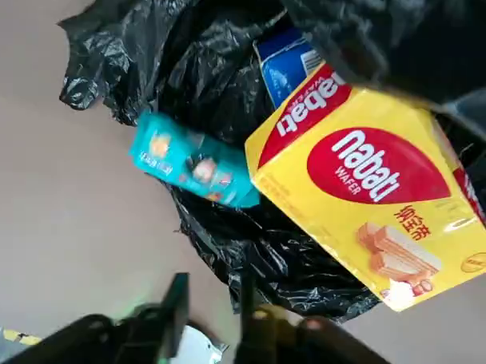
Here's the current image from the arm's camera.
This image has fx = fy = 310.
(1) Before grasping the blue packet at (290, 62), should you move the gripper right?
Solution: yes
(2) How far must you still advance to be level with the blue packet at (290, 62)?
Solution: Approximately 0.035 meters.
